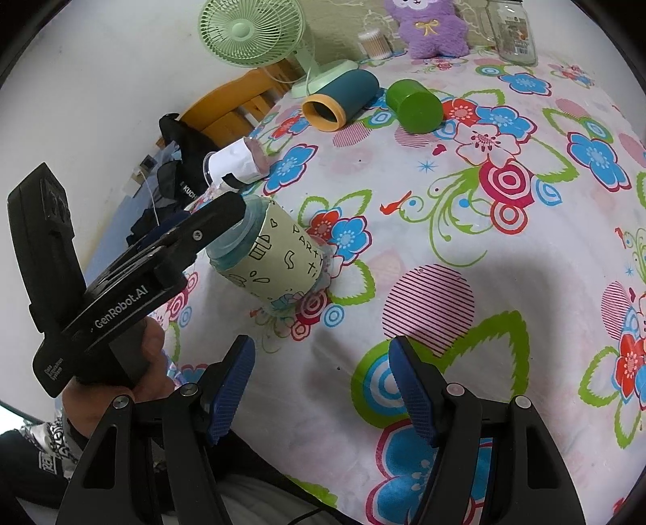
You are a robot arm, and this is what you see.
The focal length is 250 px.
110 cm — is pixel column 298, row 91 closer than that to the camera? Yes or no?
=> yes
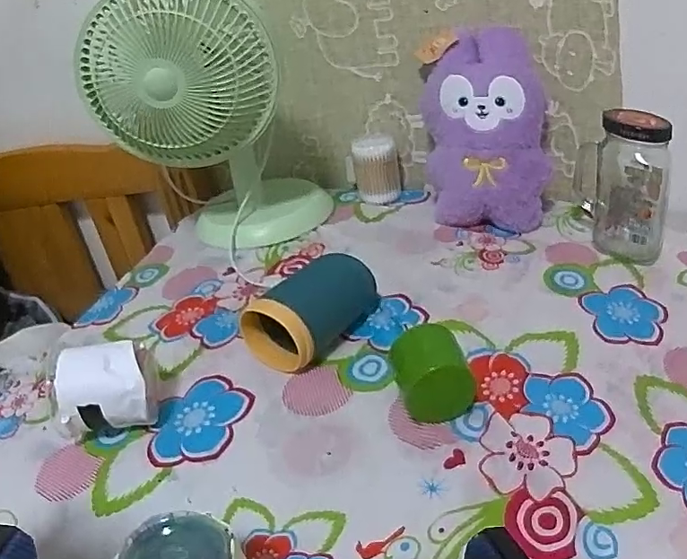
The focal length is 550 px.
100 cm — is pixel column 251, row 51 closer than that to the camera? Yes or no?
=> yes
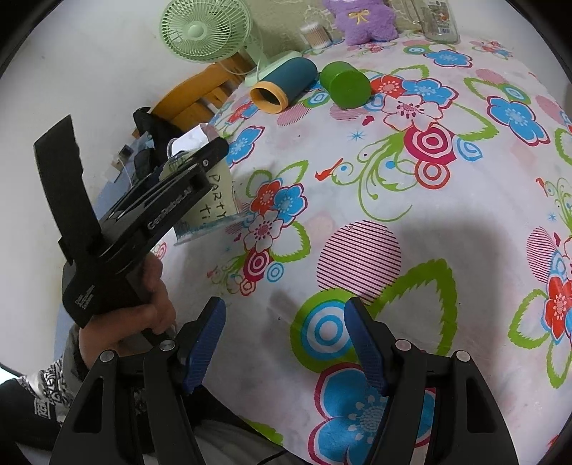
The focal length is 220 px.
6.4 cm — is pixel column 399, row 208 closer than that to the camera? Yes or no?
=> no
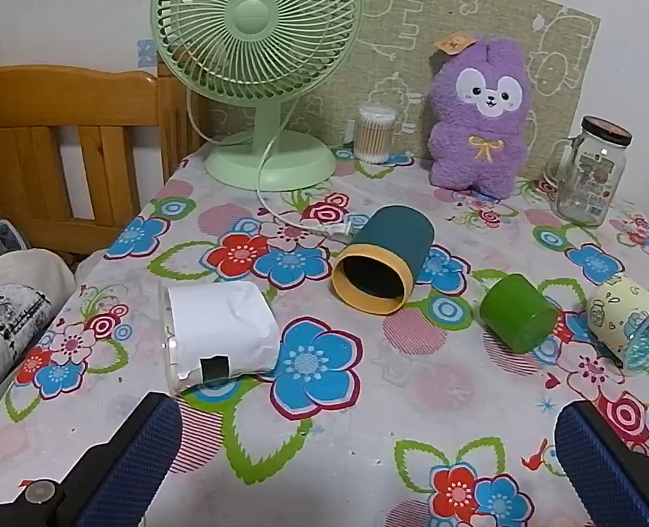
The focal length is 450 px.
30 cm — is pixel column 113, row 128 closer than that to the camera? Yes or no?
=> no
